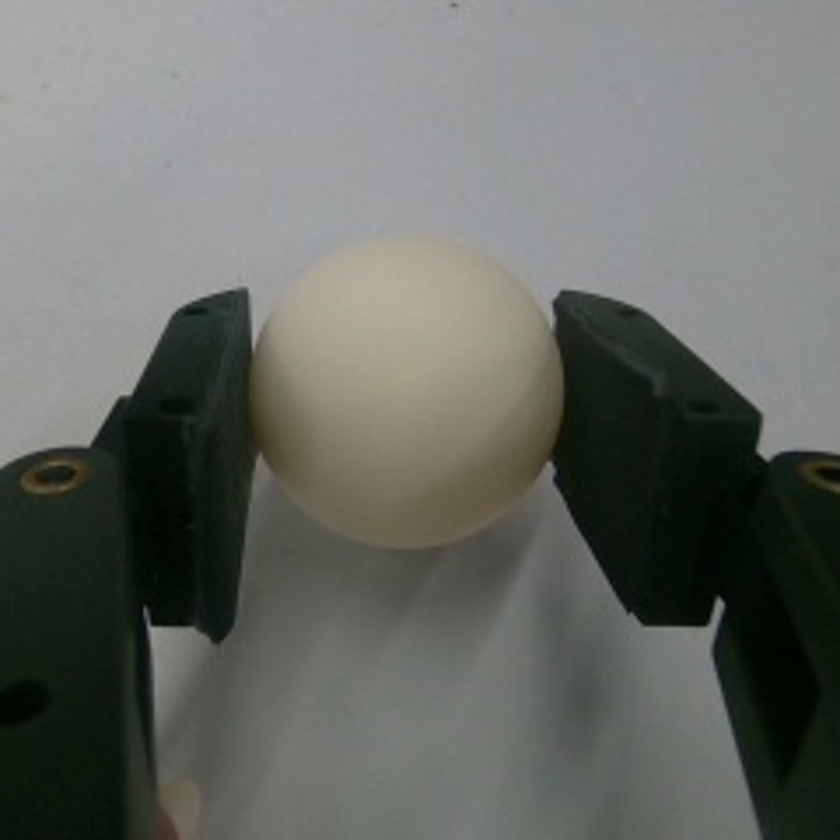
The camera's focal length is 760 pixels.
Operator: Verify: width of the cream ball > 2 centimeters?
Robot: Yes.
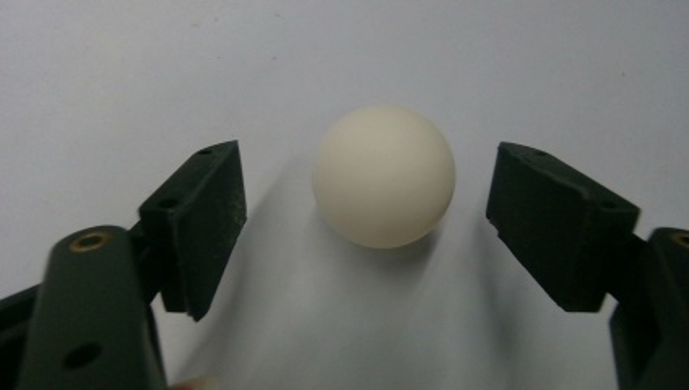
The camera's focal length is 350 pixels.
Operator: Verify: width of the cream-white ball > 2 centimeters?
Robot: Yes.
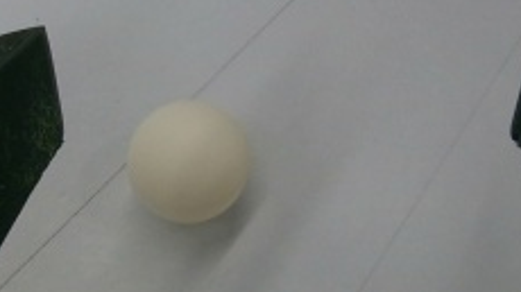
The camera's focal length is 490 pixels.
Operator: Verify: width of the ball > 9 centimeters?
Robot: No.
